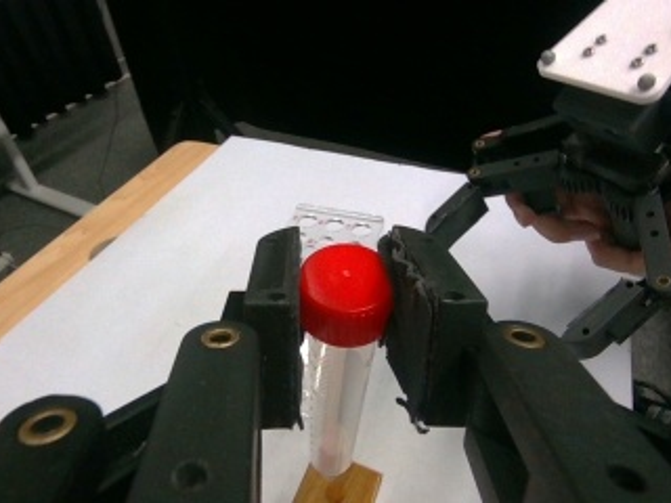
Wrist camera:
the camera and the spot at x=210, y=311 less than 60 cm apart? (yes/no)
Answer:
yes
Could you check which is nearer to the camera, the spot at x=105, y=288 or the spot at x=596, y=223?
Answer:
the spot at x=596, y=223
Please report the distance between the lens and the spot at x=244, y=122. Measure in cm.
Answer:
approximately 149.6 cm
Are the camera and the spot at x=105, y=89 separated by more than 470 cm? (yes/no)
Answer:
no
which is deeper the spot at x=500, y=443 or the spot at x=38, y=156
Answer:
the spot at x=38, y=156
